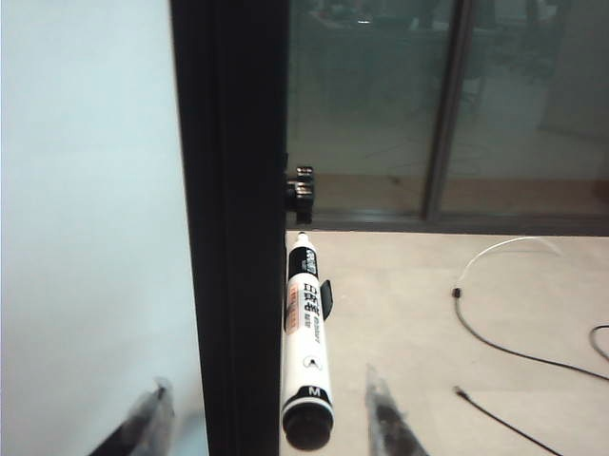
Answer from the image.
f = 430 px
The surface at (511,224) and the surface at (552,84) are 0.64 meters apart.
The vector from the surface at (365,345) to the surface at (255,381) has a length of 1.21 meters.
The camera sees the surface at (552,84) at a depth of 1.76 meters.
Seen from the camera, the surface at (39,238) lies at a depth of 0.17 meters.
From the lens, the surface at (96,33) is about 0.13 meters away.
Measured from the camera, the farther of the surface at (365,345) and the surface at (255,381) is the surface at (365,345).
